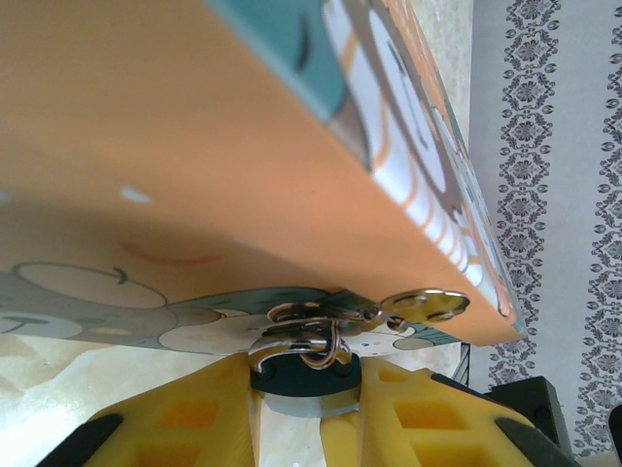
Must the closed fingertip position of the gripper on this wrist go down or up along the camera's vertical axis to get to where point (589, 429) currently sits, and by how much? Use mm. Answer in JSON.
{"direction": "down", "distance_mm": 274}

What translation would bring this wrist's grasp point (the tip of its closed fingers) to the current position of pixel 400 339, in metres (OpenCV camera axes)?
(0.027, -0.004, 0.018)

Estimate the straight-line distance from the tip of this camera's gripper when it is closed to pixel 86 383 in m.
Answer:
0.082

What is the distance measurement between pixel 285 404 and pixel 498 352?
2.266ft

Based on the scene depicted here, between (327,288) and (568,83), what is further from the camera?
(568,83)

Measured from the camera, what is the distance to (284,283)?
0.213 feet

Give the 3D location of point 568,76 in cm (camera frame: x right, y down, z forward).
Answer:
(38.8, -23.6, 55.6)

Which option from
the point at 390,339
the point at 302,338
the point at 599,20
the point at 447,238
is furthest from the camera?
the point at 599,20

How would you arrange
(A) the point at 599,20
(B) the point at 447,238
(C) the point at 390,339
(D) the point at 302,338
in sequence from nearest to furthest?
(B) the point at 447,238 < (D) the point at 302,338 < (C) the point at 390,339 < (A) the point at 599,20

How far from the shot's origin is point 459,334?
0.092m

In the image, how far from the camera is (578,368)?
602 millimetres

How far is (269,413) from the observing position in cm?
21.0

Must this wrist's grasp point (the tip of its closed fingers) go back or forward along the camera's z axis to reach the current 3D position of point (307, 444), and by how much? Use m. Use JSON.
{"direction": "forward", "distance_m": 0.152}

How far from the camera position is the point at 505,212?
24.67 inches

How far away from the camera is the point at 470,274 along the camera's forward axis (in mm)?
60

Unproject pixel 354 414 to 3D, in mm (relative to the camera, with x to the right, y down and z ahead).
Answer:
(15, 53, 113)

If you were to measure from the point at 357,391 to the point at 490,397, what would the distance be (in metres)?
0.112

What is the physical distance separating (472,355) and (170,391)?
725 mm

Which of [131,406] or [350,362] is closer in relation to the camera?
[131,406]

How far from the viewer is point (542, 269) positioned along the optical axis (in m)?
0.610

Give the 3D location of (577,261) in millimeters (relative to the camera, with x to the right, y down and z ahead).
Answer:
(420, 38, 582)

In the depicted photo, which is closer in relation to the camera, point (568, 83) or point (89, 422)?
point (89, 422)

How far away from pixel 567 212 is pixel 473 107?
22.0 centimetres

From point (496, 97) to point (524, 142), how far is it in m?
0.085

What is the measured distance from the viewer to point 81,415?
0.411ft

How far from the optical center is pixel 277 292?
0.229ft

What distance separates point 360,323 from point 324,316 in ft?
0.039
